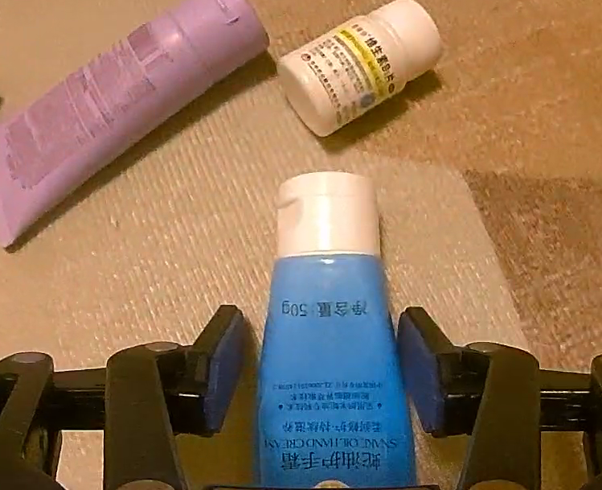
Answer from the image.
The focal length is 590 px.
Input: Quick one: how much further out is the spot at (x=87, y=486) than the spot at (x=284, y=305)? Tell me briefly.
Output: 2.2 centimeters, approximately.
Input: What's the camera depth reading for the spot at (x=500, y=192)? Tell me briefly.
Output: I'd estimate 18.1 centimeters.
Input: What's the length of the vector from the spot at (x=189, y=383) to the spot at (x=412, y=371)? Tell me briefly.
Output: Roughly 4.6 centimeters.
